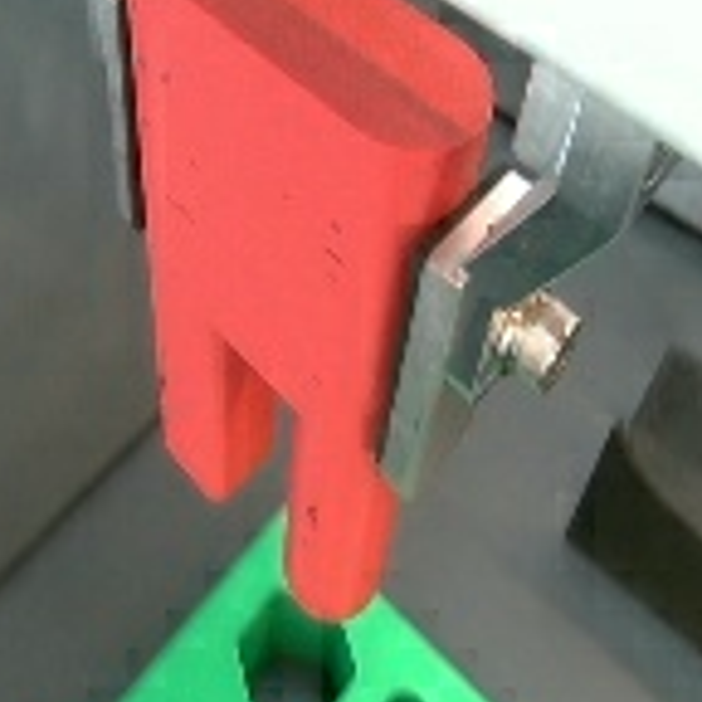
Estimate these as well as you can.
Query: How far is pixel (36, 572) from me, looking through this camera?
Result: 39.3 cm
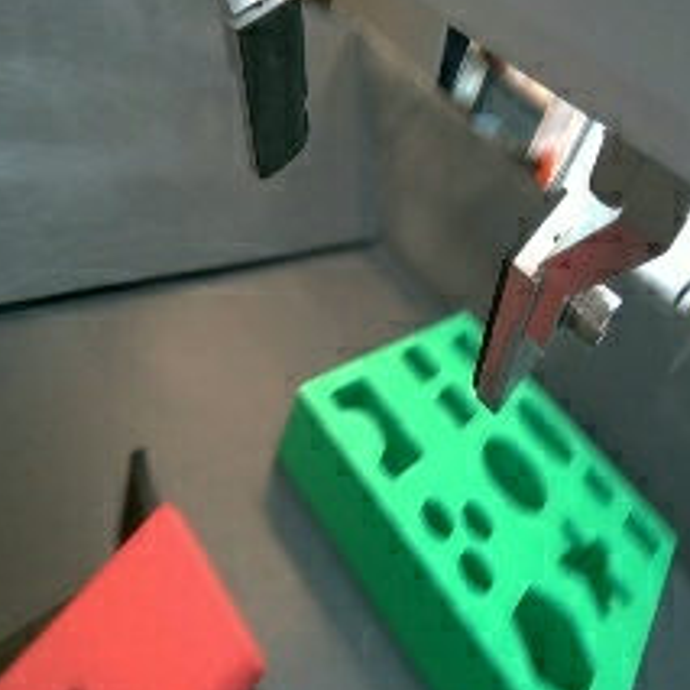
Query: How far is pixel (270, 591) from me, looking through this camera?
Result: 29.4 cm
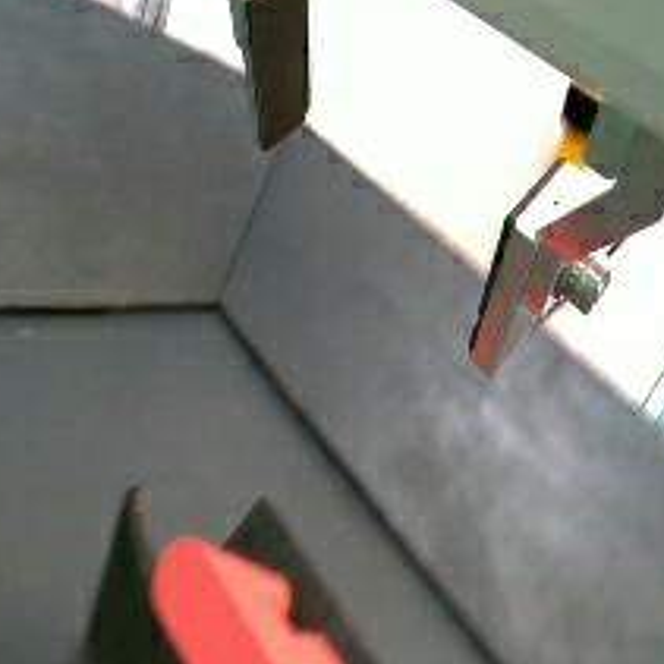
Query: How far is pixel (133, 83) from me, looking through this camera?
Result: 45.1 cm
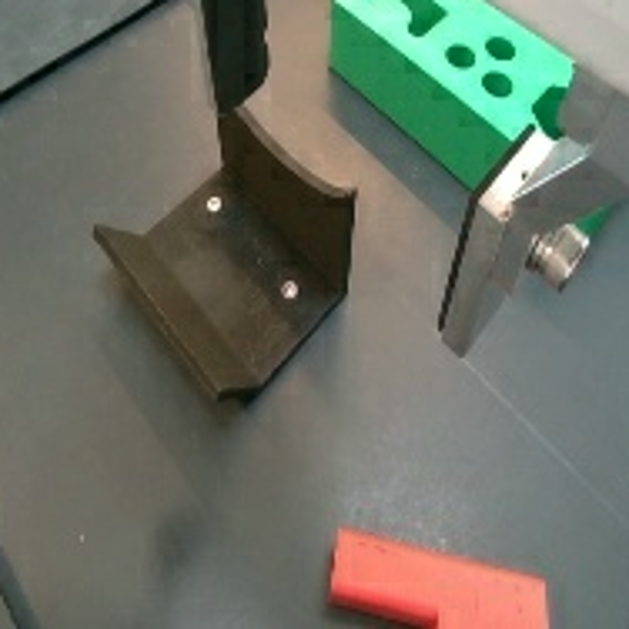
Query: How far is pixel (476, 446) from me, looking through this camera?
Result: 30.2 cm
